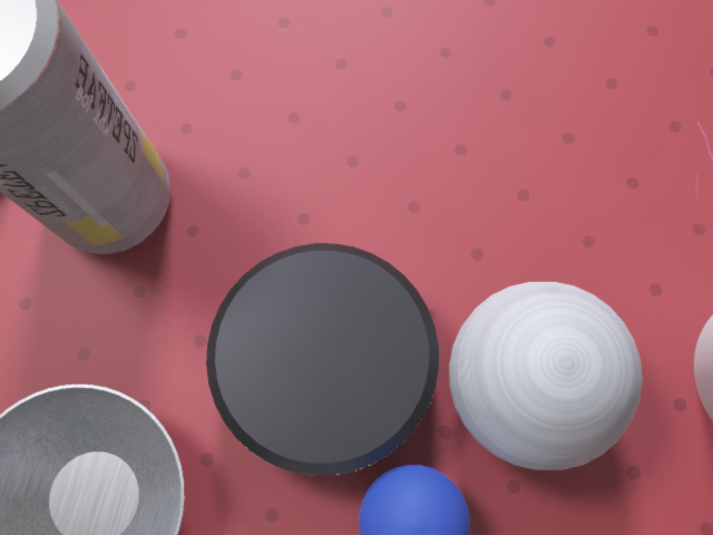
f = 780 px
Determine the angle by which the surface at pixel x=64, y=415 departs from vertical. 42°.
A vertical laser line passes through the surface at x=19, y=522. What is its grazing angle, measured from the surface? 48°.
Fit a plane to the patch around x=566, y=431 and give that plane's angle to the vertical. 52°.
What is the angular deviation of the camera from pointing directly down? 15°.
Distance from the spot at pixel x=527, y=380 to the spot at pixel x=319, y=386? 2.9 inches.
